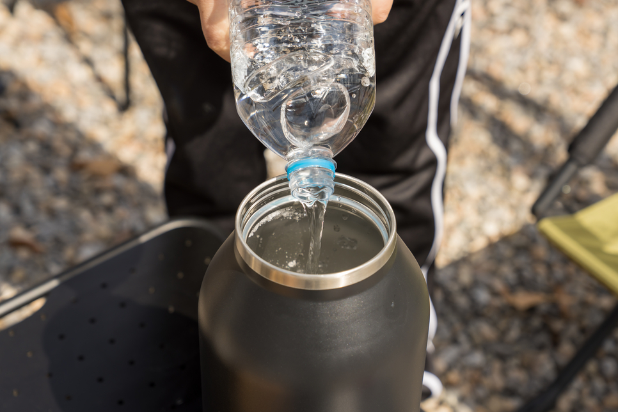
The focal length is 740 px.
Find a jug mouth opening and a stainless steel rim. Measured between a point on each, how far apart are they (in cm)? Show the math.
Jug mouth opening: pixel (339, 204), depth ≈ 49.3 cm
Stainless steel rim: pixel (316, 278), depth ≈ 40.5 cm
Offset in the image plane ≈ 4.4 cm
Depth offset = 49.3 - 40.5 = 8.8 cm
Distance = √(offset in the image plane² + depth offset²) = √(4.4² + 8.8²) = 9.8 cm
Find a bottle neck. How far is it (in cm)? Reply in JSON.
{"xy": [311, 179], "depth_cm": 44.8}
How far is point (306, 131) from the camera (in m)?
0.58
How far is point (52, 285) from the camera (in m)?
0.61
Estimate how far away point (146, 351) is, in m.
0.59
